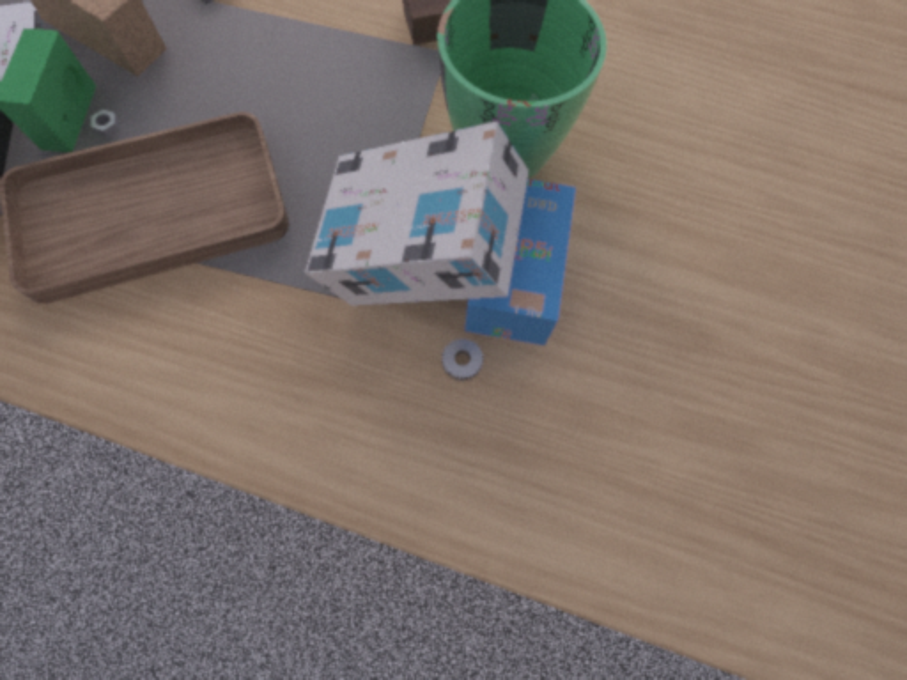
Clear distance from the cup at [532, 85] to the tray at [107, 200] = 12.5 cm
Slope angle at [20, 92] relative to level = 1°
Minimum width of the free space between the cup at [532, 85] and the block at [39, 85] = 26.4 cm
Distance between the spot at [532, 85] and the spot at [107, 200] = 31.0 cm
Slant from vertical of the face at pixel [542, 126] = 5°
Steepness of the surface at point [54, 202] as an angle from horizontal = 0°
